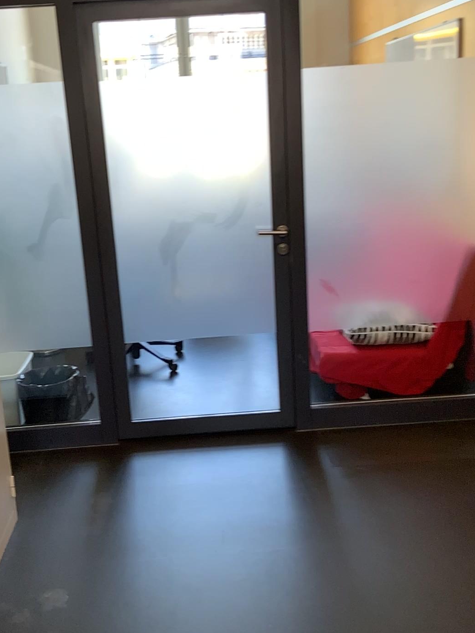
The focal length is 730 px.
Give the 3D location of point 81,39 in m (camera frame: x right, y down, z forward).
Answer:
(-0.68, -1.21, 3.14)

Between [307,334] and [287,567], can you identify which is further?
[307,334]

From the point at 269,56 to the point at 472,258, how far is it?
1381 mm

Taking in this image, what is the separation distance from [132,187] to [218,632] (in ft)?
6.44

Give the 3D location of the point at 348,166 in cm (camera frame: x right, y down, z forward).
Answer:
(52, -70, 339)

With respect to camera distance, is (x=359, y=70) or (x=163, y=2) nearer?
(x=163, y=2)

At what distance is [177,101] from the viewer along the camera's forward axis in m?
3.28

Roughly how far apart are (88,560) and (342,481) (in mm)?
1125

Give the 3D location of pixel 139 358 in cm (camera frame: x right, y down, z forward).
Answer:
(-48, 21, 359)

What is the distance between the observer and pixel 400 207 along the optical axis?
346cm

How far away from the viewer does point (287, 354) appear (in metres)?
3.61

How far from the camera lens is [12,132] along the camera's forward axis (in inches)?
128

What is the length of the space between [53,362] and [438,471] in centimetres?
198

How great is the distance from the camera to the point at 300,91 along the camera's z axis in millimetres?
3290

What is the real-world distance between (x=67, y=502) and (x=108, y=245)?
1.16 meters

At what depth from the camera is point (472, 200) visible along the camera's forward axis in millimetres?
3488

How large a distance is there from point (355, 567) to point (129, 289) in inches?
65.0

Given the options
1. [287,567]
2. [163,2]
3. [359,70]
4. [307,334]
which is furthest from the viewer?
[307,334]

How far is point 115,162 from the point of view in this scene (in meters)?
3.34

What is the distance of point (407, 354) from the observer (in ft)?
12.2

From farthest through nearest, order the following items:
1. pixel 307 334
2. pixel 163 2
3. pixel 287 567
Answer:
pixel 307 334 → pixel 163 2 → pixel 287 567

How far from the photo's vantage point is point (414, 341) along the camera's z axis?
3.71 meters
